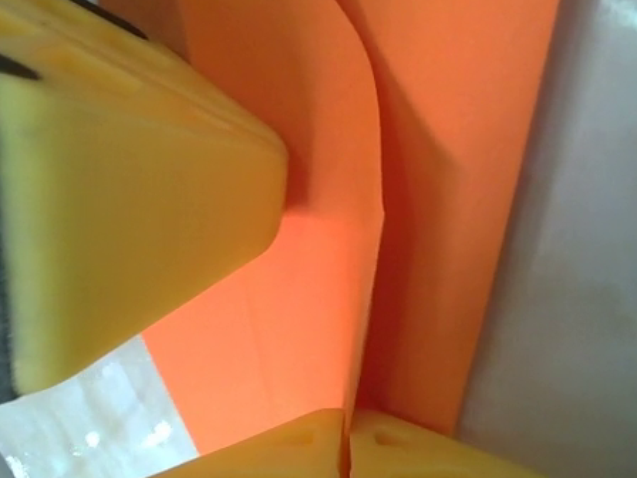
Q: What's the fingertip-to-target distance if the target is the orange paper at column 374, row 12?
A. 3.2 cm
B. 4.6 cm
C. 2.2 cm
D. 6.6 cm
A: D
